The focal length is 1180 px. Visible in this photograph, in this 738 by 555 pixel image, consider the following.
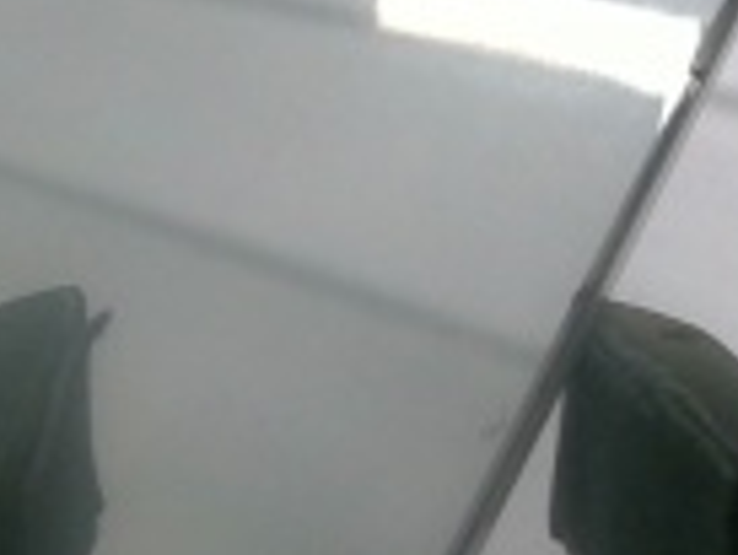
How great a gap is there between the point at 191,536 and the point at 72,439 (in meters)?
0.069

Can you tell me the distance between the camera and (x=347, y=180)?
189mm

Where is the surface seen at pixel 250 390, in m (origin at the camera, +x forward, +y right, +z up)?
(0.169, -0.017, -0.017)

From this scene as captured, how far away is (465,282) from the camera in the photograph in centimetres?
17.5

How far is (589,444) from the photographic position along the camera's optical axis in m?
0.098

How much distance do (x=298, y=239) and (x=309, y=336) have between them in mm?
19

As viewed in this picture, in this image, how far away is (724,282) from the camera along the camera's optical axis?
171mm

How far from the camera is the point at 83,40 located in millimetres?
222

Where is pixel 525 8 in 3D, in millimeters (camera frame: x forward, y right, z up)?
(195, 24, 43)

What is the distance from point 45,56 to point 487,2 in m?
0.085

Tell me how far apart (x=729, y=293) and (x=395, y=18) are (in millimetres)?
71

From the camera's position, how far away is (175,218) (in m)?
0.194

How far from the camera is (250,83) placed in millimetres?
205

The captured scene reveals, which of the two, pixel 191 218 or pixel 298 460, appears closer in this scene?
pixel 298 460

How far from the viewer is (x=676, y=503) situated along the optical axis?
3.26 inches

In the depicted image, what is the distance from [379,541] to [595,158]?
7.1 centimetres

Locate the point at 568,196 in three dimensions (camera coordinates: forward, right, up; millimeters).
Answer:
(180, 29, 12)

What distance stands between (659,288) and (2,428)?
116 millimetres

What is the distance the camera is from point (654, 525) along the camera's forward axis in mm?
86

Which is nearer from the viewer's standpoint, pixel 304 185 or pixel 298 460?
pixel 298 460

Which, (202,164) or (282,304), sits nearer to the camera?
(282,304)
